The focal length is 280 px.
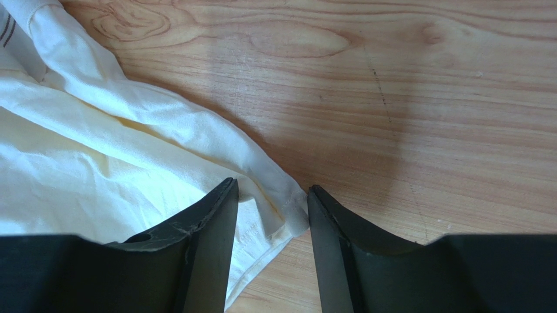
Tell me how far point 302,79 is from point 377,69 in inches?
1.28

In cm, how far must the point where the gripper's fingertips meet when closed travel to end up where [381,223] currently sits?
6.1

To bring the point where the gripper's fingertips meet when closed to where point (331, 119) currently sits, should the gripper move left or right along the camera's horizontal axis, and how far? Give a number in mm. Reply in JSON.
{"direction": "right", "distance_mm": 28}

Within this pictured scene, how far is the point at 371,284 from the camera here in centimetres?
5.6

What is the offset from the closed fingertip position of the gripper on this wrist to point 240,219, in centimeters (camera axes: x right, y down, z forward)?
(-1.9, 1.9, 1.0)

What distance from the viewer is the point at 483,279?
3.1cm

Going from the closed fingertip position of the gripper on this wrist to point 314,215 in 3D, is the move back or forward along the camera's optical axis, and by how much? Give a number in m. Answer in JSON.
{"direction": "back", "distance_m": 0.026}

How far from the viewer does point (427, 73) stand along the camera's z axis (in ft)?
0.376

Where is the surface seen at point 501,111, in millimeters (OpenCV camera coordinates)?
(93, -18, 113)

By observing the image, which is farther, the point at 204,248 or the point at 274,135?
the point at 274,135

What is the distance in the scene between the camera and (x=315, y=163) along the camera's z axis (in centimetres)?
14.5

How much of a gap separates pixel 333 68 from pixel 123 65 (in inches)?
4.38

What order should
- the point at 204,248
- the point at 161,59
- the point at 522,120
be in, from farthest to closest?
the point at 161,59 → the point at 522,120 → the point at 204,248

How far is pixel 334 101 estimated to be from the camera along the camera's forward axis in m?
0.129

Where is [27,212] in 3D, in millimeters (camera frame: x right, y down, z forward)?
(-174, 40, 195)

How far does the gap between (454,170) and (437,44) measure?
0.057 metres

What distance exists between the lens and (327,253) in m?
0.093

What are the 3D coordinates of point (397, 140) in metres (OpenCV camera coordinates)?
(0.057, -0.007, 0.129)

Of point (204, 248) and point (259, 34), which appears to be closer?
point (204, 248)

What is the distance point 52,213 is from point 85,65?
0.390 ft

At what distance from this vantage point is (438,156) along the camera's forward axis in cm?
12.7

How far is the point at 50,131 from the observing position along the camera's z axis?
169 millimetres

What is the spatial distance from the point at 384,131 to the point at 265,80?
0.061m

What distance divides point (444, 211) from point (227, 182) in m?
0.108

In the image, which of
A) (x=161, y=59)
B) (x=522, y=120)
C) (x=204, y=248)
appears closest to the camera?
(x=204, y=248)

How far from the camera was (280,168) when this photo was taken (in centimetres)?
14.8

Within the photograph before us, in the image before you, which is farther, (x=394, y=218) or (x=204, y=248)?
(x=394, y=218)
